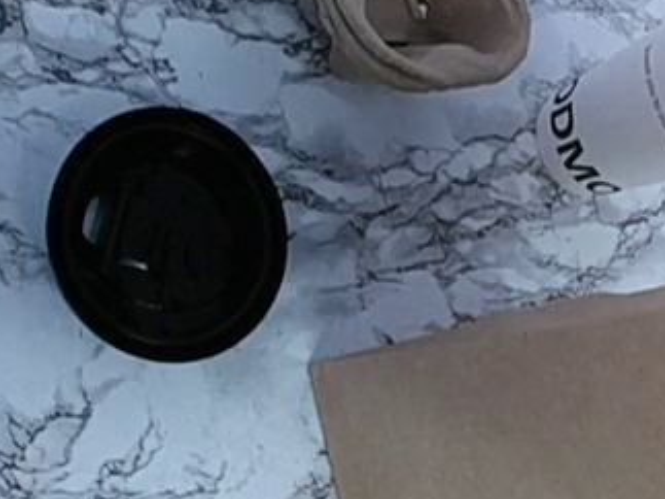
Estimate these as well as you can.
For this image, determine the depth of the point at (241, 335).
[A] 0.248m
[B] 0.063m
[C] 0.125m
A
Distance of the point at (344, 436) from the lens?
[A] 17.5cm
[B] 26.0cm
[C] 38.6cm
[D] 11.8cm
B
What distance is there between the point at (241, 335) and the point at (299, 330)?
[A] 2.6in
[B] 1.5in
B
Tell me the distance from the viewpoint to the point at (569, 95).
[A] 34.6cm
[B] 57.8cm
A
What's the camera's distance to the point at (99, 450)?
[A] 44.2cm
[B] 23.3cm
B
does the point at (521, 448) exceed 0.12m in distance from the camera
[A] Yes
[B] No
A
